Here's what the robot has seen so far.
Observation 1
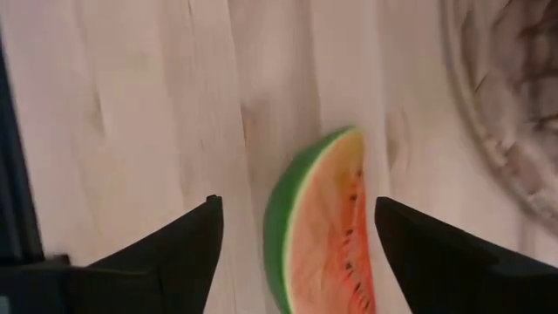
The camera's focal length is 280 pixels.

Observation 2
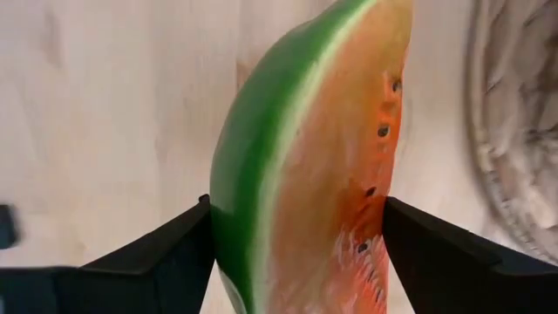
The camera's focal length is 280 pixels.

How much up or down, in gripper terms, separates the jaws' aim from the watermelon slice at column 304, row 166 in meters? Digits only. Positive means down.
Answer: -0.029
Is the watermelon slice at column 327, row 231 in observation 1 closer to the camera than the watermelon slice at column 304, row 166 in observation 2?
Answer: No.
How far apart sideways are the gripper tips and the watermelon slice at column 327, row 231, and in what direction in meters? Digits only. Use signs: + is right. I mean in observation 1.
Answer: 0.017
